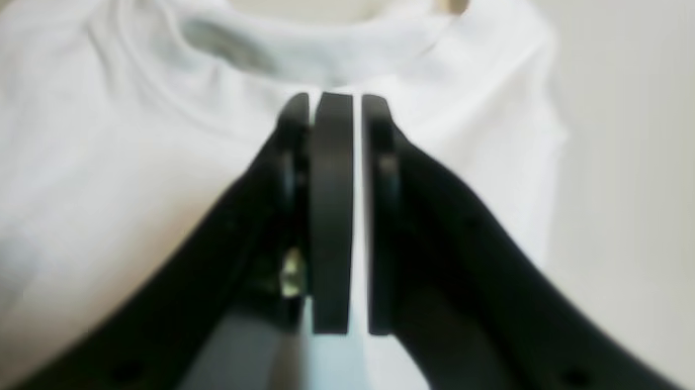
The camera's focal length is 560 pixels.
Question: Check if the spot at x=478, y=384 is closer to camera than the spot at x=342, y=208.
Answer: Yes

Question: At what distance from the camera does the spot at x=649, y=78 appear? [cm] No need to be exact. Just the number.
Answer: 26

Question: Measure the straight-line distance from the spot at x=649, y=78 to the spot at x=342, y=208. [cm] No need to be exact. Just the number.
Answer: 23

